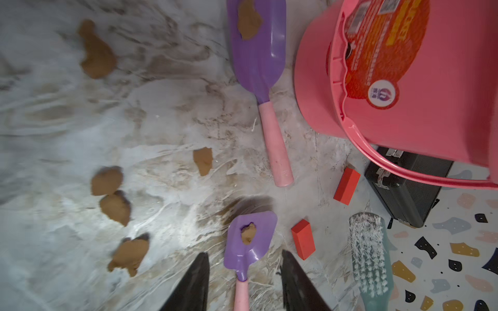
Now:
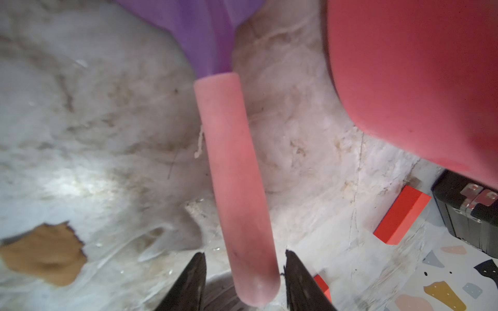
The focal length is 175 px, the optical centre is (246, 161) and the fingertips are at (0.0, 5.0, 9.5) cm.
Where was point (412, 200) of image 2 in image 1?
[349, 174]
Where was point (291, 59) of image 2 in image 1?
[284, 100]
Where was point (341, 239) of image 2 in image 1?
[313, 196]
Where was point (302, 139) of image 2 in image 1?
[289, 130]
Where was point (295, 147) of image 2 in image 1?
[286, 133]
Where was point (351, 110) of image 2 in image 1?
[308, 120]
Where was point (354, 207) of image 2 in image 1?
[318, 174]
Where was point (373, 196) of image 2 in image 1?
[327, 169]
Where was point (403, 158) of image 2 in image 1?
[340, 150]
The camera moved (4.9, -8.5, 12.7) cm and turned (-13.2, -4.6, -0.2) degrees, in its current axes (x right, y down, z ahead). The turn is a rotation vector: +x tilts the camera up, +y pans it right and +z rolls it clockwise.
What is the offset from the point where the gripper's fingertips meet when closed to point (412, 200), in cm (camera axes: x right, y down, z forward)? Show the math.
In image 1: (349, 174)
Lens distortion: small
Corrected for the turn = (349, 174) rotated by (13.2, 4.6, 0.2) degrees = (370, 133)
Parallax in y = 133 - 200 = -67 px
Pixels from centre = 133 - 161 = -28 px
Depth = (focal length * move down - pixels from centre * move ahead) / parallax = (175 * (-8.5) - (-28) * 12.7) / (-67) = (-1487.5 - (-355.6)) / (-67) = -1131.9 / (-67) = 16.9 cm
Right of the camera ~ 16.1 cm
Down from the camera ~ 3.5 cm
From the fingertips = (right, down, depth) - fingertips = (16.1, 3.5, 16.9) - (0.0, 5.0, 9.5) = (16.1, -1.5, 7.4) cm
Would closing now pinch that exact spot? no
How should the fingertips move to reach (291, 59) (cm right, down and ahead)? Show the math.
In image 1: (284, 100)
Lens distortion: small
Corrected for the turn = (284, 100) rotated by (13.2, 4.6, 0.2) degrees = (305, 48)
Parallax in x = 305 - 291 = 14 px
Pixels from centre = 305 - 246 = 59 px
Depth = (focal length * move right - pixels from centre * move ahead) / parallax = (175 * 4.9 - 59 * 12.7) / 14 = (857.5 - 749.3) / 14 = 108.2 / 14 = 7.7 cm
Right of the camera ~ 2.0 cm
Down from the camera ~ -4.3 cm
From the fingertips = (right, down, depth) - fingertips = (2.0, -4.3, 7.7) - (0.0, 5.0, 9.5) = (2.0, -9.3, -1.8) cm
Would closing now pinch that exact spot? no
